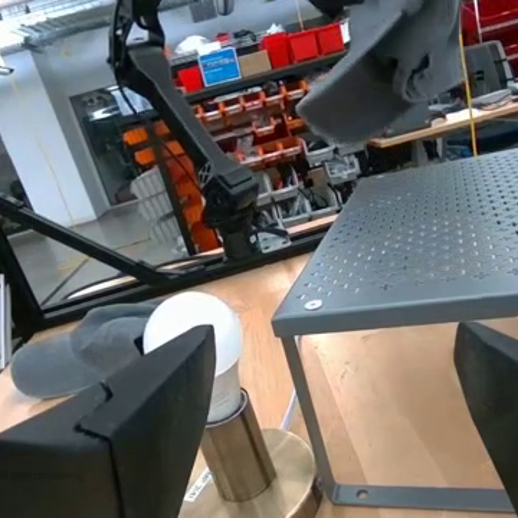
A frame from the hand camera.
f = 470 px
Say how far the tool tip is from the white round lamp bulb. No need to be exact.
It's 0.18 meters.
